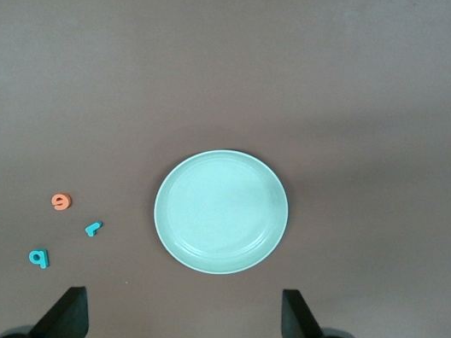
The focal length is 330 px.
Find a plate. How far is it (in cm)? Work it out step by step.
Location: (221, 201)
Edge pixels: (155, 212), (287, 212)
Size in pixels = 287 - 155 = 132 px
True size ≈ 19.8 cm
Distance = focal length · true size / size in pixels = 330 · 19.8 / 132 = 49.5 cm
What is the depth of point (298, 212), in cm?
51.8
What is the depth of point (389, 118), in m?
0.48
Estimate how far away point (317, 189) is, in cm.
50.8
